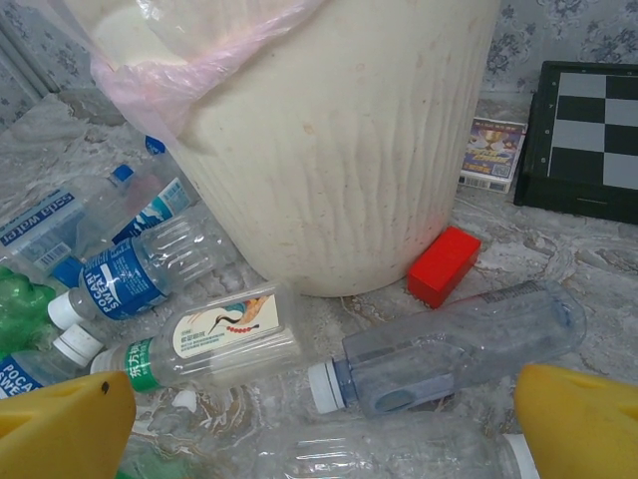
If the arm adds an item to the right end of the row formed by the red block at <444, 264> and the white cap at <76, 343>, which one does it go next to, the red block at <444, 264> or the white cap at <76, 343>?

the red block

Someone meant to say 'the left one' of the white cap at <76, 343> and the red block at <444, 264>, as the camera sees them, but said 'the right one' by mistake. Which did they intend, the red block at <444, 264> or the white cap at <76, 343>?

the white cap

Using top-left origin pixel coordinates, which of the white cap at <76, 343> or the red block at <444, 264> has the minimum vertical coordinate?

the red block

